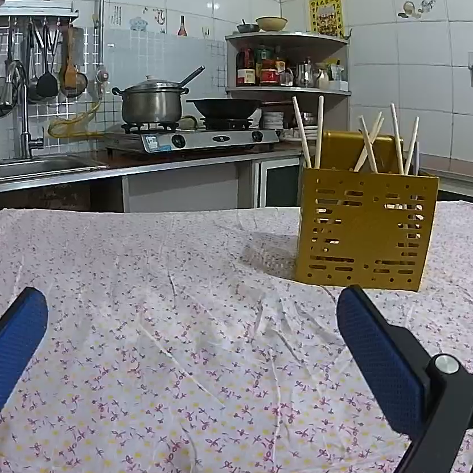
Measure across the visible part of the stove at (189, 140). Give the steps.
True span ≈ 78.7 cm
Edges: (105, 143), (278, 137)
Span in pixels = sqrt((278 - 105)^2 + (143 - 137)^2) = 173 px
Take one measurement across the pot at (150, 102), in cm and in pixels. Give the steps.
True span ≈ 17.3 cm
Edges: (158, 80), (166, 123)
Span in pixels = sqrt((166 - 158)^2 + (123 - 80)^2) = 44 px
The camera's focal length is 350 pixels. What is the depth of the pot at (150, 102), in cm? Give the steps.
Depth = focal length * true span / span in pixels = 350 * 17.3 / 44 = 137.6 cm
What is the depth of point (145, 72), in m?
1.731
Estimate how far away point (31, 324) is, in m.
0.092
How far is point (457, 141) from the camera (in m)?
1.434
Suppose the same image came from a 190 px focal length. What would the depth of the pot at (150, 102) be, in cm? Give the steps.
Depth = focal length * true span / span in pixels = 190 * 17.3 / 44 = 74.7 cm
